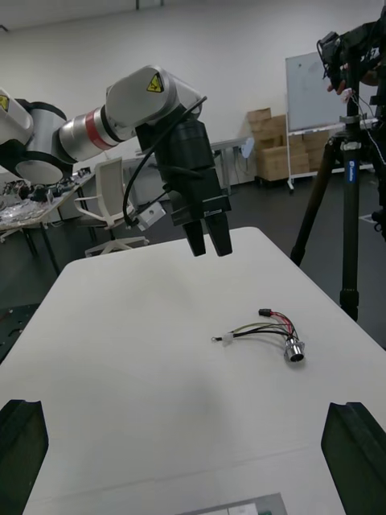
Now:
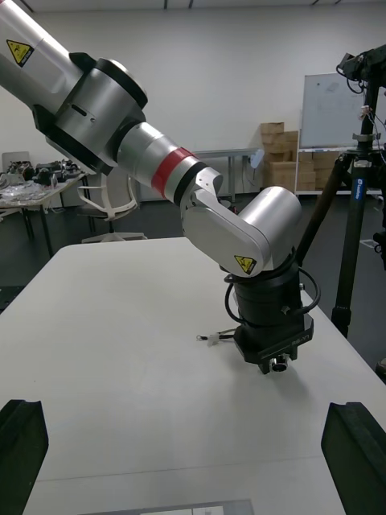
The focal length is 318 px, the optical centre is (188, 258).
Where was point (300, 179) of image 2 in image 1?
[293, 163]
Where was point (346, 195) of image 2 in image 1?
[340, 172]
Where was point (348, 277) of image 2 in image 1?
[351, 259]
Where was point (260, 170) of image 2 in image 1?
[253, 158]
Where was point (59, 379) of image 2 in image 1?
[84, 395]
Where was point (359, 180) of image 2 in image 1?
[351, 162]
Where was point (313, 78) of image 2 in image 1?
[294, 60]
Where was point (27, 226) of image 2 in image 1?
[29, 244]
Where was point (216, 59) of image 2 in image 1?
[195, 53]
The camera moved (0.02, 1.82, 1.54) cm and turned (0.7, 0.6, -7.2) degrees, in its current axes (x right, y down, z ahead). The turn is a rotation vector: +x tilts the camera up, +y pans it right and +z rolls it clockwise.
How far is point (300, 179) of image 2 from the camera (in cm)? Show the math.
Match in image 1: (293, 163)
Lens distortion: small
With the camera's turn undone = (293, 163) rotated by (-0.7, -0.6, 7.2) degrees = (300, 181)
Shift in y = 181 - 179 = 2 px, too small to triangulate
Depth ≈ 449.0 cm
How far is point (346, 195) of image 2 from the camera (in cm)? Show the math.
Match in image 1: (340, 172)
Lens distortion: small
With the camera's turn undone = (340, 172) rotated by (-0.7, -0.6, 7.2) degrees = (345, 196)
Shift in x = 345 - 346 = -1 px, too small to triangulate
Depth ≈ 480.0 cm
